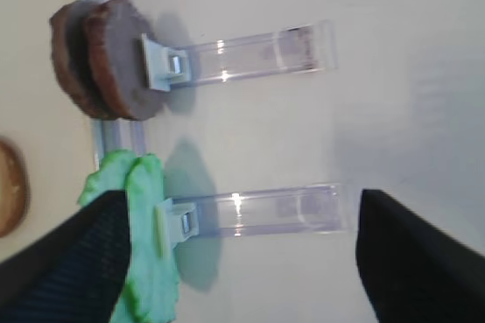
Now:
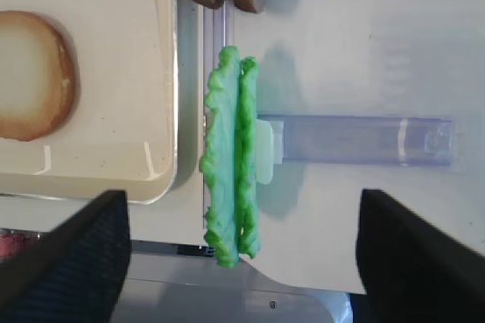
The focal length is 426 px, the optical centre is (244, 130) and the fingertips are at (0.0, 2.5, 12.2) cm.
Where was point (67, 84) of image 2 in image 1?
[17, 190]
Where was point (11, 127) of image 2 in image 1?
out of view
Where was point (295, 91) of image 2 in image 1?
[204, 176]
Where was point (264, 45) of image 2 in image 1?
[173, 140]
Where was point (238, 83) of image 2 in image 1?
[123, 179]
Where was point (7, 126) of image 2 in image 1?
out of view
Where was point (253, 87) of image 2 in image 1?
[142, 179]
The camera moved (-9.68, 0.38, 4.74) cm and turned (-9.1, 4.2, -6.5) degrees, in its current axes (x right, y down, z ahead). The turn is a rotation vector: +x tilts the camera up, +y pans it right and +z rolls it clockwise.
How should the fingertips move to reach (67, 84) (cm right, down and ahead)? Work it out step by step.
In image 1: (17, 190)
Lens distortion: small
Without the rotation = (17, 190) rotated by (9.1, -4.2, 6.5) degrees = (-25, 94)
Disparity in x = -25 − 67 = -92 px
Pixels from centre = -25 − 244 = -269 px
Depth = (focal length × move right − pixels from centre × move ahead) / disparity = (426 × (-9.68) − (-269) × 4.74) / (-92) = (-4123.68 − (-1275.06)) / (-92) = -2848.62 / (-92) = 31.0 cm
Right of the camera = (x − centre x) × depth / focal length = (67 − 244) × 31.0 / 426 = -12.9 cm
Down from the camera = (y − centre y) × depth / focal length = (84 − 130) × 31.0 / 426 = -3.3 cm
From the fingertips = (right, down, depth) − fingertips = (-12.9, -3.3, 31.0) − (0.0, 2.5, 12.2) = (-12.9, -5.8, 18.8) cm
Between the fingers? no
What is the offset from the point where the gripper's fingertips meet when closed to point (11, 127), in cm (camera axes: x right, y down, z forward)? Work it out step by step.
In image 1: out of view, so can't triangulate
Depth by eye ≈ 32.0 cm
Right of the camera ≈ -17.2 cm
Down from the camera ≈ -0.2 cm
From the fingertips = (right, down, depth) − fingertips = (-17.2, -0.2, 32.0) − (0.0, 2.5, 12.2) = (-17.2, -2.7, 19.8) cm
Between the fingers? no
